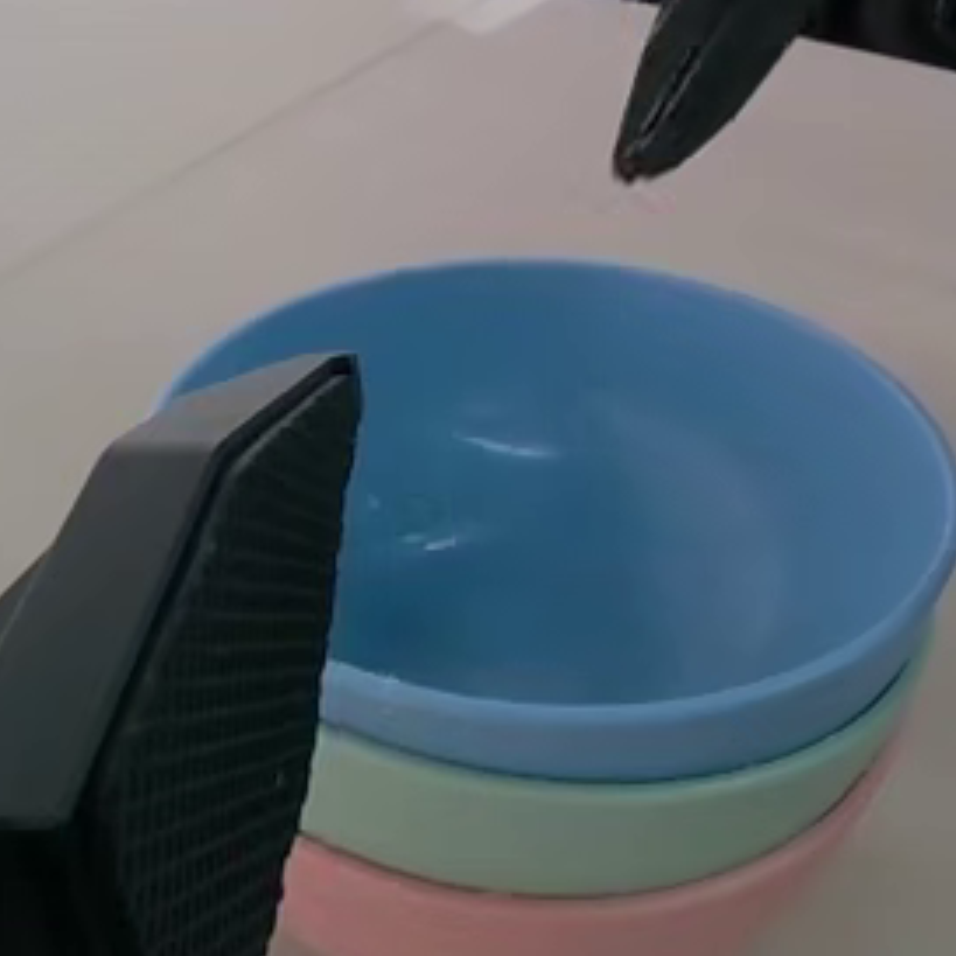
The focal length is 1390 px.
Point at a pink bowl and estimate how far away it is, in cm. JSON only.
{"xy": [467, 950], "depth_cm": 19.4}
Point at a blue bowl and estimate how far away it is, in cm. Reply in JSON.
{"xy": [656, 523], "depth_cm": 27.4}
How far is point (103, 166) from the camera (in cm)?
51.2
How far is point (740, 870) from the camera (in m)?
0.196
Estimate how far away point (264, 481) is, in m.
0.081
